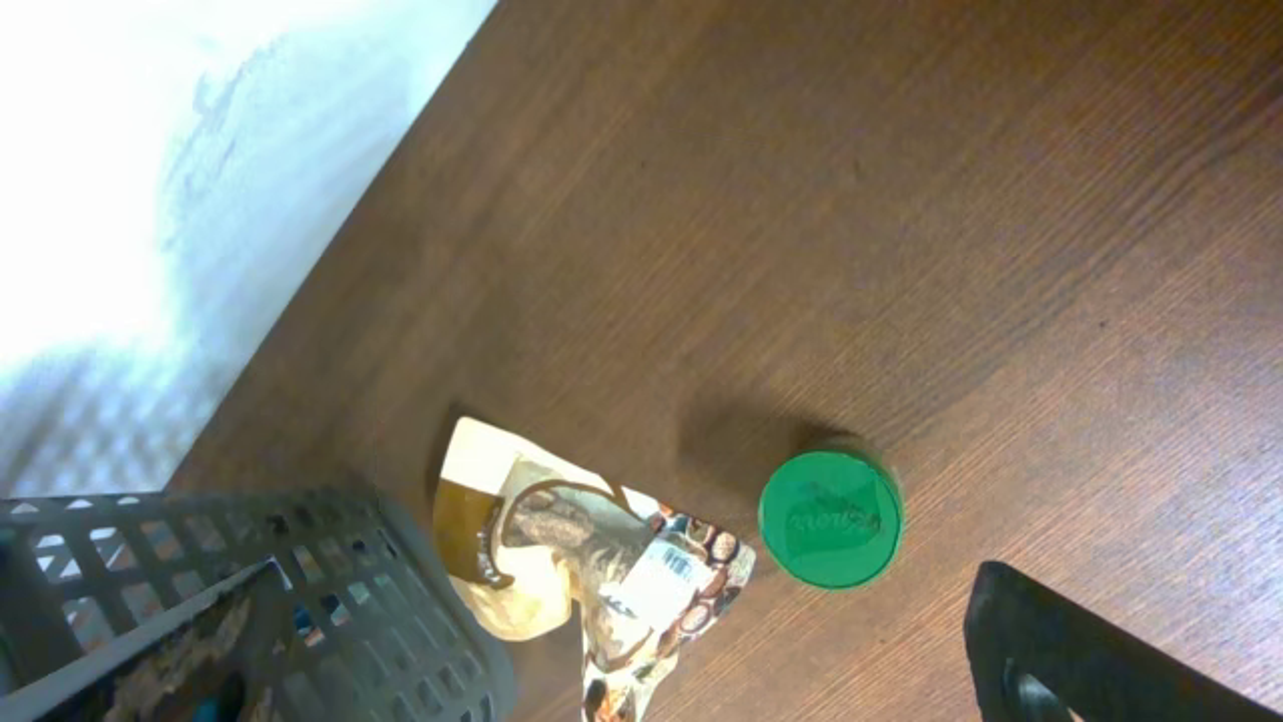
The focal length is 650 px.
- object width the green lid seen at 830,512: 6.5 cm
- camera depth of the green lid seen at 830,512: 30.6 cm
